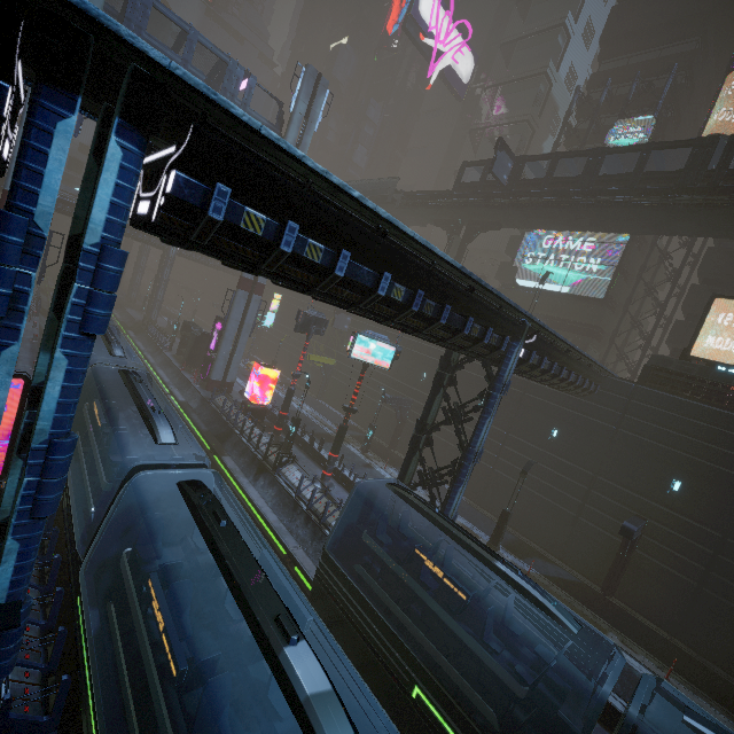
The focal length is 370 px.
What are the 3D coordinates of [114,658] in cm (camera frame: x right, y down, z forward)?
(-536, 619, 778)

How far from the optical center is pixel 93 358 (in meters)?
17.1

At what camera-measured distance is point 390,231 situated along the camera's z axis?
8.57 m

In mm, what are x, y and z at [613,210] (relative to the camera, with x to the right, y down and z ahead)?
(17271, -10991, 25766)

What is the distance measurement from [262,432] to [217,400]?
784 cm

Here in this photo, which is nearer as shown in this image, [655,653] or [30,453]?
[30,453]

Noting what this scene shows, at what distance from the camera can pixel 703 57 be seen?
3466 centimetres

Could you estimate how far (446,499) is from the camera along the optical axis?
14.9 metres

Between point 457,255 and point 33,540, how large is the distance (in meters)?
37.1

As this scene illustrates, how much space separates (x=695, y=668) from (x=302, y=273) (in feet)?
82.1

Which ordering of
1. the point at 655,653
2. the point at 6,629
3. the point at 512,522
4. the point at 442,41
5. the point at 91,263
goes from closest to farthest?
the point at 6,629
the point at 91,263
the point at 655,653
the point at 512,522
the point at 442,41

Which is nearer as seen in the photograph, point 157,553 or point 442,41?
point 157,553

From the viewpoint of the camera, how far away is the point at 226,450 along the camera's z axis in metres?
24.0

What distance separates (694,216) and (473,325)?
2211cm

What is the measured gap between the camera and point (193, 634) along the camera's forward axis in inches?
279

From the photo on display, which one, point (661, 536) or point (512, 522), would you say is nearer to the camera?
point (661, 536)

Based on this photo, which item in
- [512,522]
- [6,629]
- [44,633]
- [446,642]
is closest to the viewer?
[6,629]

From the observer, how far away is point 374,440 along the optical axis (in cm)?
3416

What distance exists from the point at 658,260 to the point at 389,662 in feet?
135

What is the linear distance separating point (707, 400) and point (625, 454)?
497 centimetres

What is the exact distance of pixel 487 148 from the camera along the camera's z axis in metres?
51.2

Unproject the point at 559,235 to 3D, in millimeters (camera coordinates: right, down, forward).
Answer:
(19367, -13239, 37000)

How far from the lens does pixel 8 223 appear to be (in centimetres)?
449
